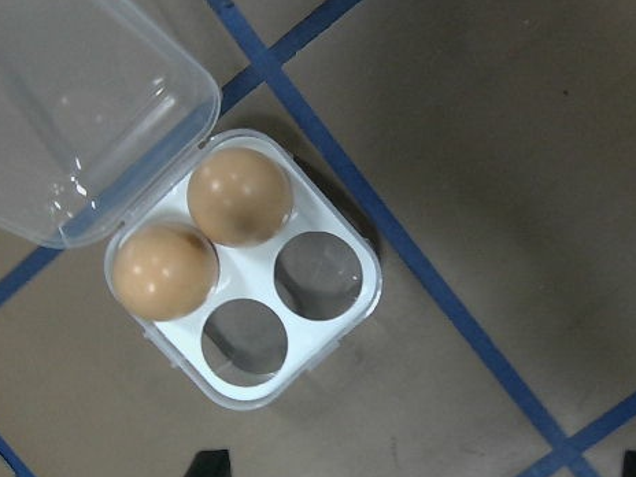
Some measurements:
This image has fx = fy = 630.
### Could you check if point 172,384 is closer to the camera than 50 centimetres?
Yes.

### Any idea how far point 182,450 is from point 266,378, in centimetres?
About 7.2 centimetres.

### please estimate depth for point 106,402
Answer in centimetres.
About 33.5 centimetres.

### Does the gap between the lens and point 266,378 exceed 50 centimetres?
No.

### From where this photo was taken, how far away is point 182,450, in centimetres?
About 33.3 centimetres.

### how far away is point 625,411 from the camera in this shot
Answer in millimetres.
About 298 millimetres.

